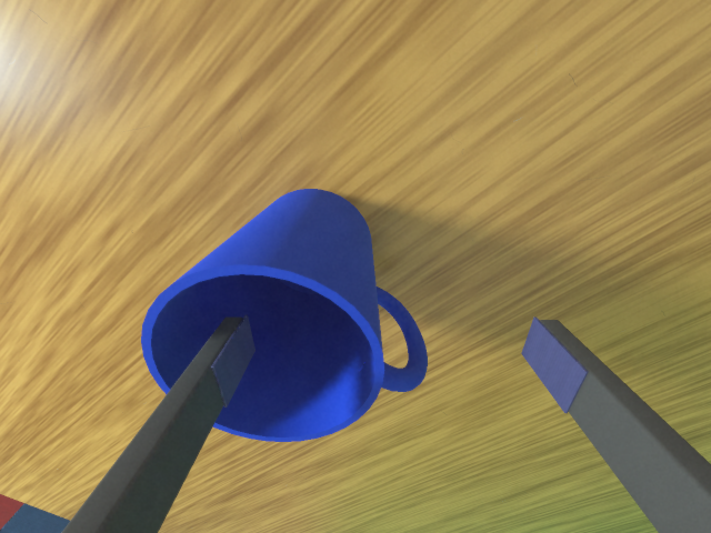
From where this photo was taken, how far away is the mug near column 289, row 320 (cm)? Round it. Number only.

17

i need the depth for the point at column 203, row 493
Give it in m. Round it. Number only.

0.35

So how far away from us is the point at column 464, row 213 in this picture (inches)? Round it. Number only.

7

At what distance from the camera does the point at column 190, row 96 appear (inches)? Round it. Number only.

6

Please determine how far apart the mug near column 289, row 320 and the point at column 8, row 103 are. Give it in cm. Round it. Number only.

20

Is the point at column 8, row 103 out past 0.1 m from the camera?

Yes

